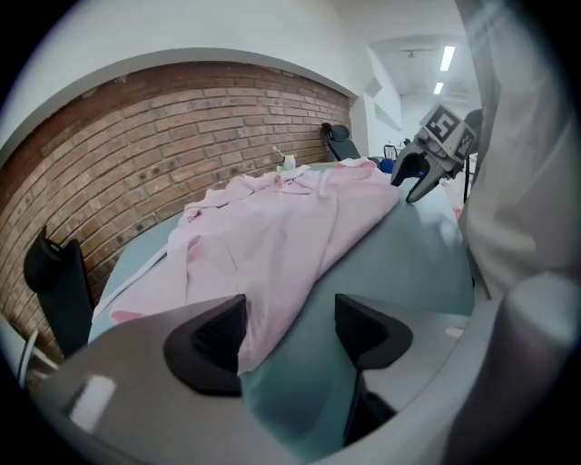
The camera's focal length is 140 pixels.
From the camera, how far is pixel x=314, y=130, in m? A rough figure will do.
about 0.94 m
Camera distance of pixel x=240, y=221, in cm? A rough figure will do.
about 19 cm
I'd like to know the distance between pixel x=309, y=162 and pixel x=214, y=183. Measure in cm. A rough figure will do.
about 72 cm
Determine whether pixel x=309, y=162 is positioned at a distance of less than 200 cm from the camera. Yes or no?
yes
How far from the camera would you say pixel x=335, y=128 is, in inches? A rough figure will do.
about 35 in
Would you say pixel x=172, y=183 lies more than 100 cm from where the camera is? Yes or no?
no
